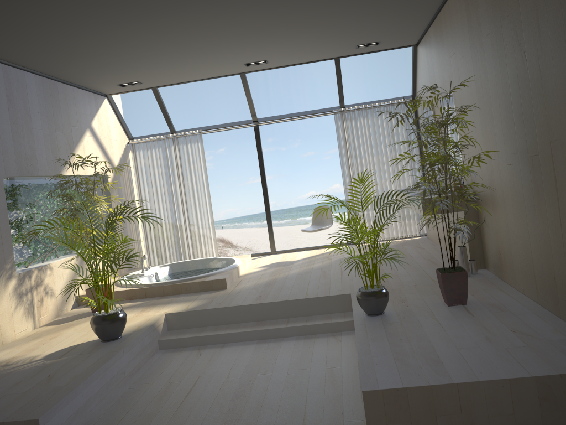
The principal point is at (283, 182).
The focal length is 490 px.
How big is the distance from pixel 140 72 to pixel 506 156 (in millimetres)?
4492

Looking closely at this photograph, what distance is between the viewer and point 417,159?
24.2 feet

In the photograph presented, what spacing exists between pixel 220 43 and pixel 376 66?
502 inches

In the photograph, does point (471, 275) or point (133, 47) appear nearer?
point (471, 275)

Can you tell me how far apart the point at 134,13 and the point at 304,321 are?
3.14m

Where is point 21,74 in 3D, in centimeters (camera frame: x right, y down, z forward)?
(-284, -118, 531)

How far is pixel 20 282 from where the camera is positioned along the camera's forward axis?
4837 mm

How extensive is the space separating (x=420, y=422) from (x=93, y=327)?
2772 millimetres

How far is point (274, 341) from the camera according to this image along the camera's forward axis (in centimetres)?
438

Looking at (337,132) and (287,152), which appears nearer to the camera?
(337,132)

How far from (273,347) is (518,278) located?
210cm

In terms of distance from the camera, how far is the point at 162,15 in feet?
14.4

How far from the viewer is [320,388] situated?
3.29 m

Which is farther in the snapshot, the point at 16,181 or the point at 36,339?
the point at 16,181

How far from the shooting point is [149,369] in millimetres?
4097

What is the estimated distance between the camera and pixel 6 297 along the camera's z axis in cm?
462

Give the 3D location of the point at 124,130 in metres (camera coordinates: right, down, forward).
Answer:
(-2.51, -0.84, 7.76)

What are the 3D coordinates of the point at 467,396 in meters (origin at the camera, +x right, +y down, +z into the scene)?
(0.95, 1.10, 2.52)

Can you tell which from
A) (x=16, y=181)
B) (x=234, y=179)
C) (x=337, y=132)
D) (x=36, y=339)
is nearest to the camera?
(x=36, y=339)

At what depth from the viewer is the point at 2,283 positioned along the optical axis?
459cm

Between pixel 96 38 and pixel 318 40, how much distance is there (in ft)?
8.27

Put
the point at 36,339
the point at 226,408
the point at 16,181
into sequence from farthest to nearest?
1. the point at 16,181
2. the point at 36,339
3. the point at 226,408

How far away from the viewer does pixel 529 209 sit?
139 inches
